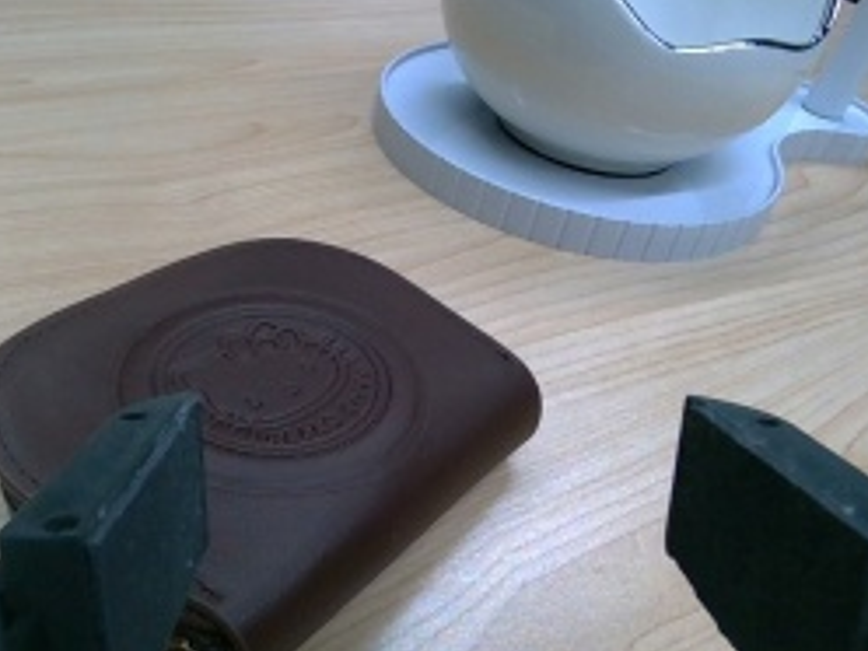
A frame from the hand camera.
the embossed round emblem at (288, 372) measured width: 49 mm
